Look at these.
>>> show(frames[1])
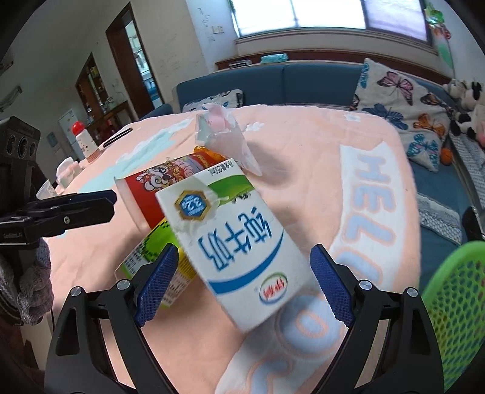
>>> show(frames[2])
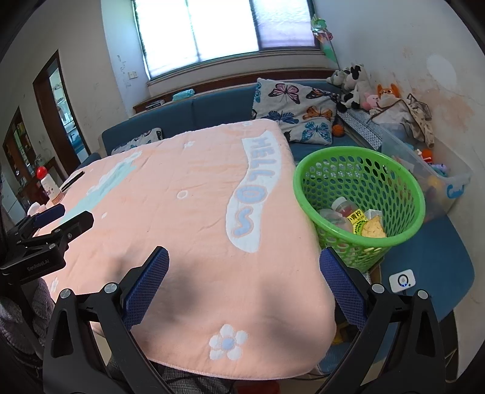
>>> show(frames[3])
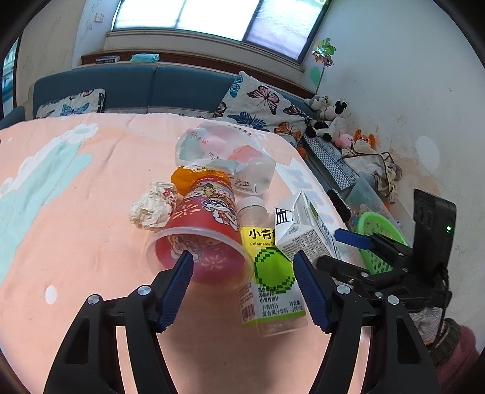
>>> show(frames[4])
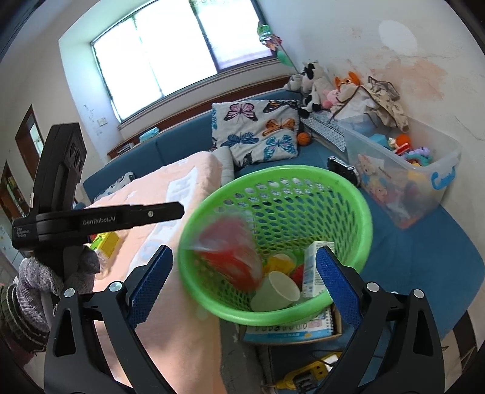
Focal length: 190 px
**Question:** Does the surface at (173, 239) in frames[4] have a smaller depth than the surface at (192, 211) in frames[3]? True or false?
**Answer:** false

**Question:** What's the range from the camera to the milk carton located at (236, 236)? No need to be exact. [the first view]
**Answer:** about 11 cm

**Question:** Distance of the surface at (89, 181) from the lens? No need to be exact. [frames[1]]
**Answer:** about 43 cm

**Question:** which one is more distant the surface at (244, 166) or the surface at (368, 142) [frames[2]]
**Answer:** the surface at (368, 142)

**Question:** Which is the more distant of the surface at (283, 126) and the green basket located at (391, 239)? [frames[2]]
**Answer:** the surface at (283, 126)

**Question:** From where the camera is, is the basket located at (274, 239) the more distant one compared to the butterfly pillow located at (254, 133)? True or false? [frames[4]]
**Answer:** false

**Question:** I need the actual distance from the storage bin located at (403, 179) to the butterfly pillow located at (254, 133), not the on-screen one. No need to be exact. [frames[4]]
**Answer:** about 91 cm

